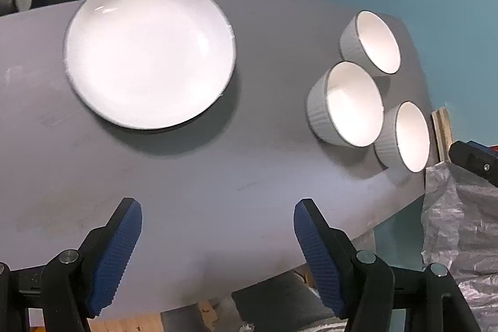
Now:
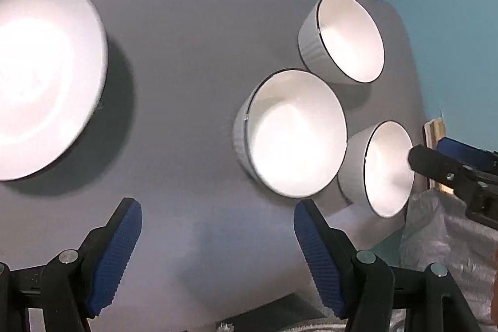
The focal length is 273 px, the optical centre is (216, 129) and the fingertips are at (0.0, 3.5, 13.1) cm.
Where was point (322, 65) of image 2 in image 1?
[361, 60]
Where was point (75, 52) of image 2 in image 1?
[196, 45]
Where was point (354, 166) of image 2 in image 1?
[387, 134]
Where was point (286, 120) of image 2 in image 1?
[338, 101]
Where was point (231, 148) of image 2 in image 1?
[305, 120]
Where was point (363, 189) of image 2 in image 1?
[396, 149]
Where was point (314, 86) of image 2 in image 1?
[359, 76]
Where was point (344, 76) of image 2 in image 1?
[376, 68]
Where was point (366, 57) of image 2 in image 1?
[388, 57]
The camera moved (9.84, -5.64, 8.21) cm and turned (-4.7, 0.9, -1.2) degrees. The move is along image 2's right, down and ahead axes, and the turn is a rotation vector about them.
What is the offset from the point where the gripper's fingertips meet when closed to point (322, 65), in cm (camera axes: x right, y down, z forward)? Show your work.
Same point in image 1: (361, 60)
Lens distortion: too large to triangulate
Depth by eye ~ 27.7 cm
Right of the camera ~ 11.6 cm
Down from the camera ~ -7.0 cm
From the fingertips = (right, down, depth) - fingertips = (11.6, -7.0, 27.7) - (0.0, 3.5, 13.1) = (11.6, -10.5, 14.6) cm
If I closed now, would that point be between the fingertips? no
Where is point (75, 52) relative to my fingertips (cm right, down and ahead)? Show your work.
Same point in image 1: (196, 45)
Lens distortion: too large to triangulate
Depth by eye ~ 21.3 cm
Right of the camera ~ -12.6 cm
Down from the camera ~ -6.8 cm
From the fingertips = (right, down, depth) - fingertips = (-12.6, -6.8, 21.3) - (0.0, 3.5, 13.1) = (-12.6, -10.3, 8.2) cm
If I closed now, would that point be between the fingertips? no
